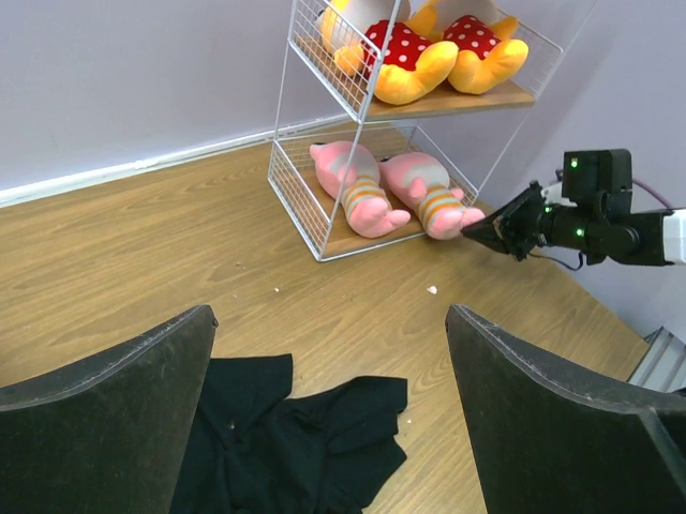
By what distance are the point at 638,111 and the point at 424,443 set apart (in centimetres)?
58.2

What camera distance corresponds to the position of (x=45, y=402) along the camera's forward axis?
0.069 meters

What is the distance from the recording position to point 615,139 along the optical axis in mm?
666

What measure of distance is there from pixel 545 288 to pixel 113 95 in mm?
742

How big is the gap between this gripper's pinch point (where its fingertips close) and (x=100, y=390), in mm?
79

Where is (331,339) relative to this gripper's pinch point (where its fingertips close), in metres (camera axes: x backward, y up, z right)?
(-0.405, -0.084, -0.012)

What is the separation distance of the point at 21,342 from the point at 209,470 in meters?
0.257

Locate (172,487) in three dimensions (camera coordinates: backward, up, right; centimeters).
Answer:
(-11.6, -6.3, -4.9)

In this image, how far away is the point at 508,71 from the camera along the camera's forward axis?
0.508 m

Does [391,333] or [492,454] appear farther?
[391,333]

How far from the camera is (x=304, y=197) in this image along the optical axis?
2.234 feet

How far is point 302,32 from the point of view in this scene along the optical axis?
1.850 feet

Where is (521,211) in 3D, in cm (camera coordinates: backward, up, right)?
(-58.2, 7.1, 24.5)

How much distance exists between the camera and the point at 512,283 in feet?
2.336

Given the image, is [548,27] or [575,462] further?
[548,27]

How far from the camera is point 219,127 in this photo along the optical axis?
73.8 cm

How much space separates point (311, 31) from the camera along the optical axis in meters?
0.561

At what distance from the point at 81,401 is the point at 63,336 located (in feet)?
1.578

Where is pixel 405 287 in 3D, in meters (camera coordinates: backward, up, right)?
(-0.646, -0.039, 0.092)

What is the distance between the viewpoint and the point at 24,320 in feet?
1.544

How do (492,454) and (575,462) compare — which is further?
(492,454)

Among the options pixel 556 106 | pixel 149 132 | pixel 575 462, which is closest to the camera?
pixel 575 462

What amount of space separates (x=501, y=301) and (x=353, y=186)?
302 mm

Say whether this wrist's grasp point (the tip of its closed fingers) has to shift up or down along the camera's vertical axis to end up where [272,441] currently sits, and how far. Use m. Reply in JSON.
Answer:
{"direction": "down", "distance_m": 0.163}

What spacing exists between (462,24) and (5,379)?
2.174 ft

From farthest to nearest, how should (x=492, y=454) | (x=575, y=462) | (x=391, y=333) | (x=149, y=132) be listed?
(x=149, y=132)
(x=391, y=333)
(x=492, y=454)
(x=575, y=462)

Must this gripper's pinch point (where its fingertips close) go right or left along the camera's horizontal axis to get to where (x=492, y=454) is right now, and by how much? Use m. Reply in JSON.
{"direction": "right", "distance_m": 0.044}
